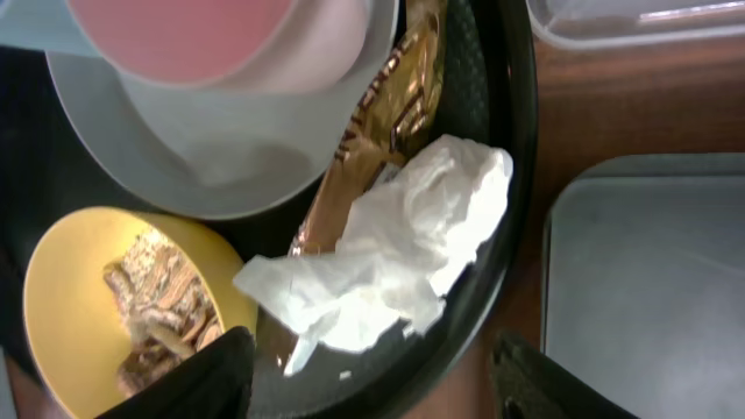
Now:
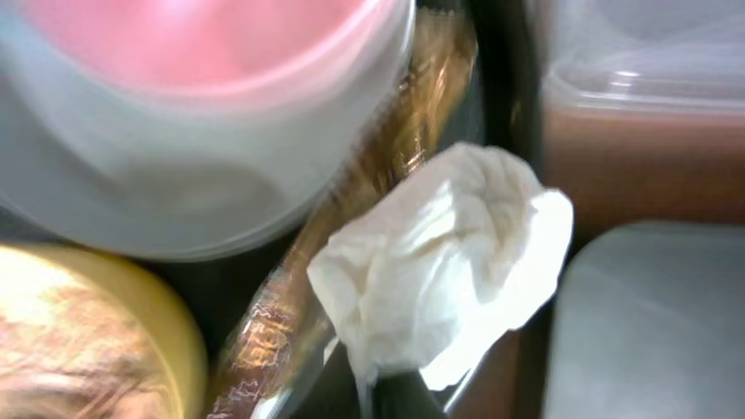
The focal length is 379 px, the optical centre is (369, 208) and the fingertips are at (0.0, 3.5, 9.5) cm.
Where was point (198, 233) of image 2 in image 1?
[248, 197]
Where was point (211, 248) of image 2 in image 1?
[257, 208]
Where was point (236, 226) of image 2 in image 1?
[278, 190]
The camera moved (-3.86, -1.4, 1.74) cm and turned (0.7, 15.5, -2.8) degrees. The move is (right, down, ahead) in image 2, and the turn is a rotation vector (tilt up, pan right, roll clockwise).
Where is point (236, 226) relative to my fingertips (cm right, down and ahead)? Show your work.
Same point in image 1: (278, 190)
Lens distortion: small
Corrected for the turn = (278, 190) rotated by (-0.7, -15.5, 2.8) degrees = (160, 185)
Shift in x = 160 - 236 = -76 px
Pixels from centre = 160 - 369 = -209 px
Depth = (focal length × move right - pixels from centre × move ahead) / shift = (379 × (-3.86) - (-209) × 1.74) / (-76) = (-1462.94 - (-363.66)) / (-76) = -1099.28 / (-76) = 14.5 cm
Right of the camera = (x - centre x) × depth / focal length = (236 - 369) × 14.5 / 379 = -5.1 cm
Down from the camera = (y - centre y) × depth / focal length = (226 - 208) × 14.5 / 379 = 0.7 cm
Offset = (right, down, depth) - fingertips = (-5.1, 0.7, 14.5) - (0.0, 3.5, 9.5) = (-5.1, -2.8, 5.0) cm
Would the fingertips close on that exact spot? no
